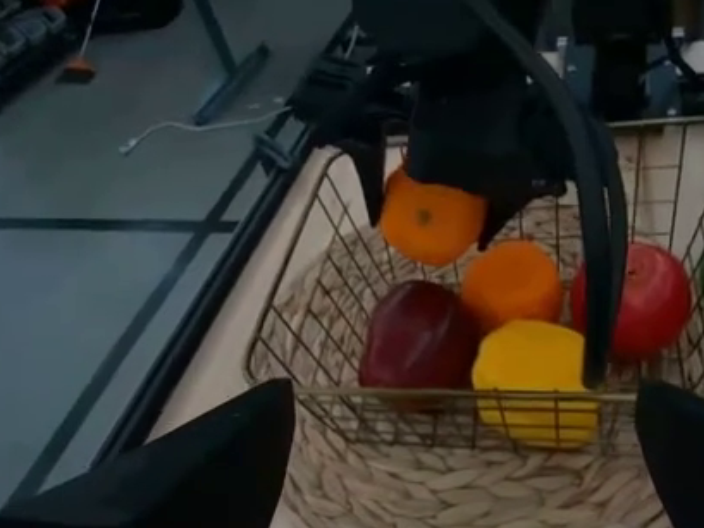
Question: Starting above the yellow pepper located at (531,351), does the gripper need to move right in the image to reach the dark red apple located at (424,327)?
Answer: no

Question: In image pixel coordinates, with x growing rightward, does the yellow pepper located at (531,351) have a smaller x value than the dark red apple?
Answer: no

